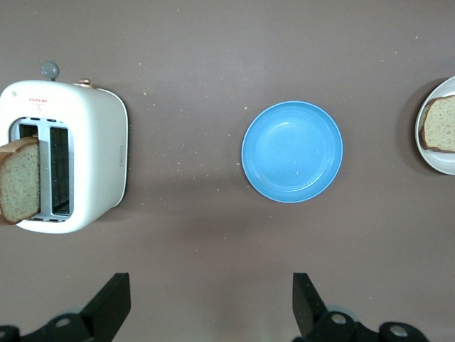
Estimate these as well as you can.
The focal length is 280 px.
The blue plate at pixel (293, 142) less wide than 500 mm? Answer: Yes
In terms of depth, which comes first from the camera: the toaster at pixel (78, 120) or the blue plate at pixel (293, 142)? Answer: The toaster
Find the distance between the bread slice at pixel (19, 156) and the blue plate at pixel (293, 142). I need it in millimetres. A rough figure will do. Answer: 445 mm
